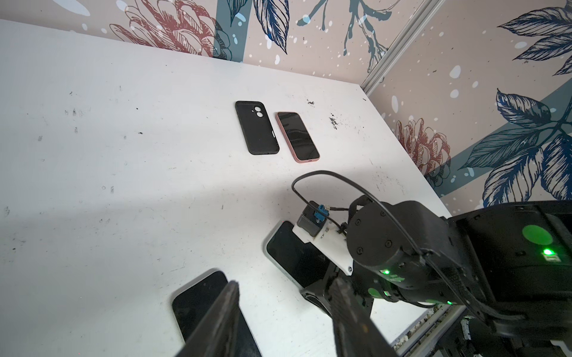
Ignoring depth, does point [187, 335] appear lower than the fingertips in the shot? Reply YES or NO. YES
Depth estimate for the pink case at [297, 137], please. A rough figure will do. 51 centimetres
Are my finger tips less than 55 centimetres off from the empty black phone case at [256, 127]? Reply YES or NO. YES
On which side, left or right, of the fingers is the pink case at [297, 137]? Right
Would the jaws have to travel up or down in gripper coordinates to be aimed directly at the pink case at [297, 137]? Down
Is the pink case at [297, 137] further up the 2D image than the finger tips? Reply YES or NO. YES
